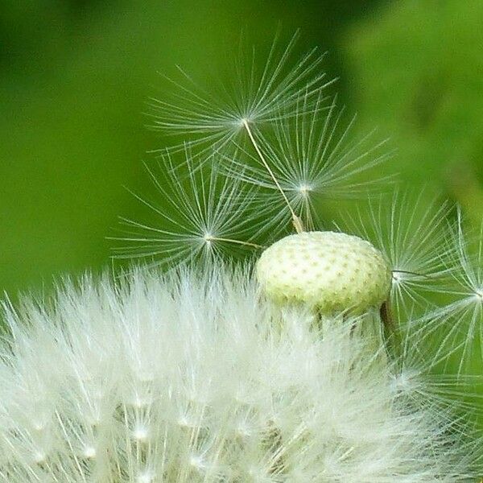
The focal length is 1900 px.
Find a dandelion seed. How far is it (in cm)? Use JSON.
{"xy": [240, 98], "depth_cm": 15.1}
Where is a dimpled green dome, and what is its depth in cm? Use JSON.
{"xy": [325, 272], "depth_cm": 12.3}
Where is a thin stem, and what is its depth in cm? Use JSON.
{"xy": [273, 176], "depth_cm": 13.6}
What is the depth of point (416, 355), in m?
0.13
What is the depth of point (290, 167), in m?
0.14
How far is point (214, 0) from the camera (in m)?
0.17
